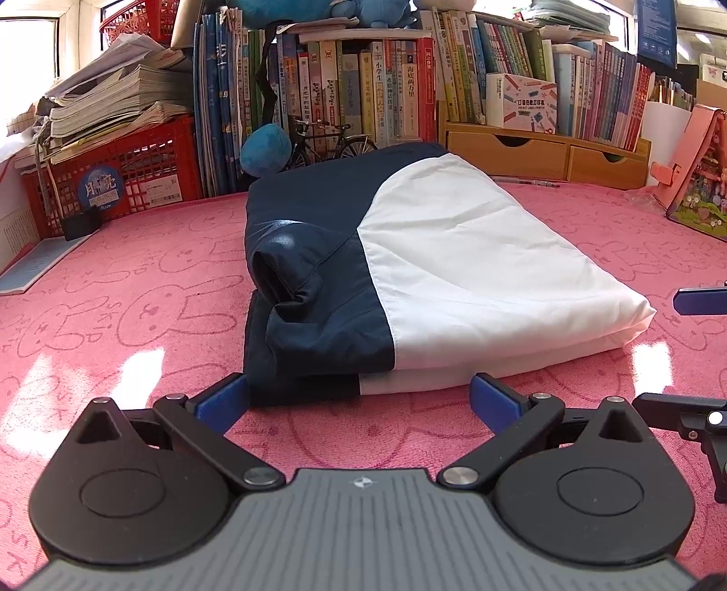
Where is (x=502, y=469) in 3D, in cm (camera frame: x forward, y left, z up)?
(6.0, -2.9, -3.7)

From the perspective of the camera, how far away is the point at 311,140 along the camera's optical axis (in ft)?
1.55

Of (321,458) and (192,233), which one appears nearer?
(321,458)

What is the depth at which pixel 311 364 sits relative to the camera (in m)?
0.14

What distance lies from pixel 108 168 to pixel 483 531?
1.949 feet

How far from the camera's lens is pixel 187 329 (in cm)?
20.7

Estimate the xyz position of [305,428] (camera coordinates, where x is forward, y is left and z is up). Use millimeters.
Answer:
(145, 26, -61)

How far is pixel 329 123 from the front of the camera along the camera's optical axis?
0.47m

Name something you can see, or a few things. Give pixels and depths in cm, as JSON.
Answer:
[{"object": "pink mat", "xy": [136, 291], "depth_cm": 25.0}, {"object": "blue plush ball", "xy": [266, 148], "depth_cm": 41.4}, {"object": "red crate", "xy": [184, 155], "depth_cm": 41.1}, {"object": "small model bicycle", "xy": [327, 141], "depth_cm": 48.0}]

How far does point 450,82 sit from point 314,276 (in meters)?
0.50

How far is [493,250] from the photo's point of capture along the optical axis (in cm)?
21.1

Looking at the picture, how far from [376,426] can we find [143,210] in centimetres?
49.5

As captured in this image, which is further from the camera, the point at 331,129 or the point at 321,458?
the point at 331,129

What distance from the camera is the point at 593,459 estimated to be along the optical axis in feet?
0.17

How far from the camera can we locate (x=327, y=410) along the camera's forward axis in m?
0.15

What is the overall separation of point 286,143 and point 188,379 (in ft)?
1.21

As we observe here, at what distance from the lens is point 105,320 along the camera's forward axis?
0.711ft
